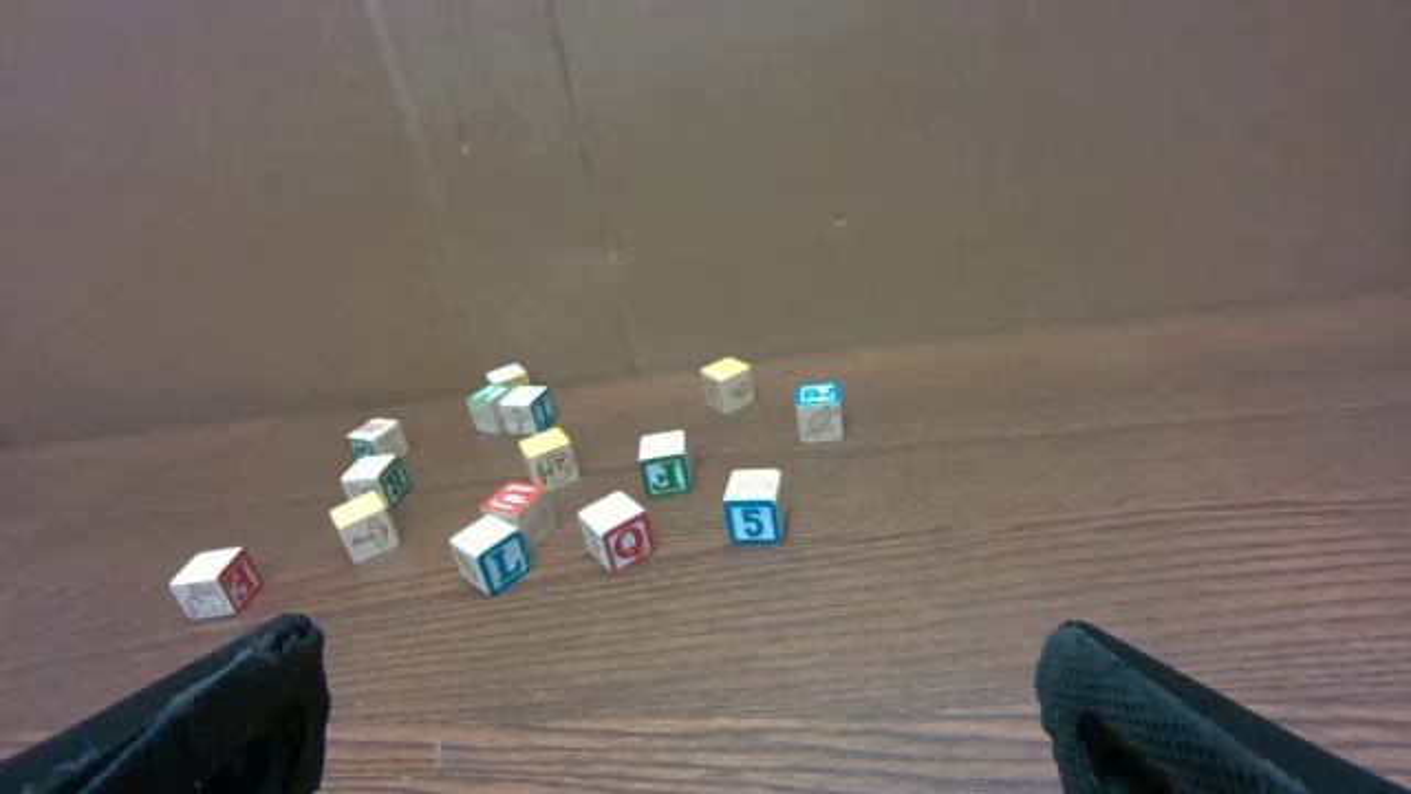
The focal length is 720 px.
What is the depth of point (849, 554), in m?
0.383
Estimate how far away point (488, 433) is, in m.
0.600
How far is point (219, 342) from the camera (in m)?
0.716
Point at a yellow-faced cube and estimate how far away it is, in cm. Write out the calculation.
Pixel: (545, 448)
Edge pixels: (541, 432), (559, 487)
Span in the image = sqrt((559 - 541)^2 + (487 - 432)^2) = 58 px
Actual span: about 4.0 cm
Depth = focal length * actual span / span in the image = 720 * 4.0 / 58 = 49.7 cm
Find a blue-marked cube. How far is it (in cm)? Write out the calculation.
Pixel: (757, 508)
Edge pixels: (755, 470), (755, 543)
Span in the image = 543 - 470 = 73 px
Actual span: about 4.1 cm
Depth = focal length * actual span / span in the image = 720 * 4.1 / 73 = 40.4 cm
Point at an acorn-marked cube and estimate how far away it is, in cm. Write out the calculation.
Pixel: (217, 583)
Edge pixels: (199, 553), (232, 613)
Span in the image = sqrt((232 - 199)^2 + (613 - 553)^2) = 68 px
Actual span: about 4.2 cm
Depth = focal length * actual span / span in the image = 720 * 4.2 / 68 = 44.5 cm
